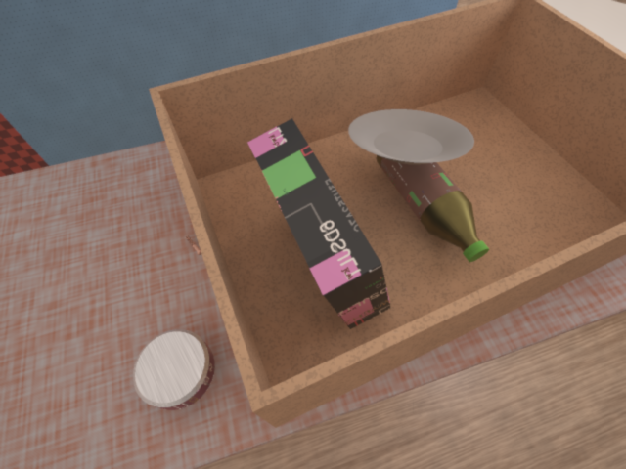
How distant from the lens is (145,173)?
23.58 inches

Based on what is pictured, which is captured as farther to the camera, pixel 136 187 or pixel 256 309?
pixel 136 187

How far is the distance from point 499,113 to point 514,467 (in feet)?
3.151

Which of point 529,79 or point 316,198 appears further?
point 529,79

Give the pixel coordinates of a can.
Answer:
[173, 369]

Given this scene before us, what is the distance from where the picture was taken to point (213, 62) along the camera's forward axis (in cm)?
76.5

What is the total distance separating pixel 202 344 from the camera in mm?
415

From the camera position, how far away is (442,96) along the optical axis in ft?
2.230

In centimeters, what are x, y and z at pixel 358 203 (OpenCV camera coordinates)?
(7.1, -4.8, 55.8)

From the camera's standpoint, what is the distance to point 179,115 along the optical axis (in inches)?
19.03

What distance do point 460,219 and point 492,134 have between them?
0.264 meters

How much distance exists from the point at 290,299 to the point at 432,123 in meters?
0.334

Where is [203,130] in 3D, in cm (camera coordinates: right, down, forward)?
(-15.8, -15.1, 51.8)

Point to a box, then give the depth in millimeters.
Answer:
(322, 226), 344 millimeters

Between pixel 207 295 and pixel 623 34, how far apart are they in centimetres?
172.7

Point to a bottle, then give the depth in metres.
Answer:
(437, 204), 0.479 metres

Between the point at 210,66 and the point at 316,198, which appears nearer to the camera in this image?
the point at 316,198

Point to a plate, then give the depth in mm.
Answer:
(411, 136), 524 mm

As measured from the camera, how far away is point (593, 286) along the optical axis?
48.5 centimetres

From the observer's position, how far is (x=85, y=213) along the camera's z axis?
55.6 centimetres

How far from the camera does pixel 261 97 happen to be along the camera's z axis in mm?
514
